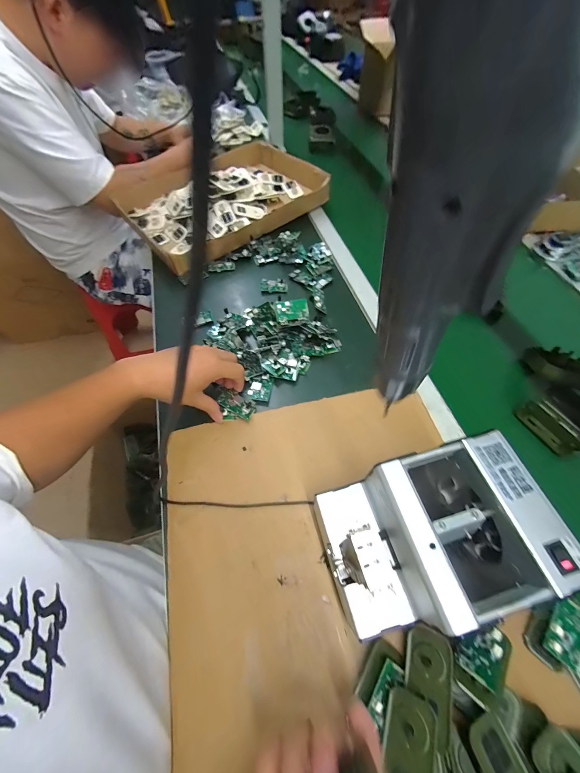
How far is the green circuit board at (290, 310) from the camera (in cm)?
48.7
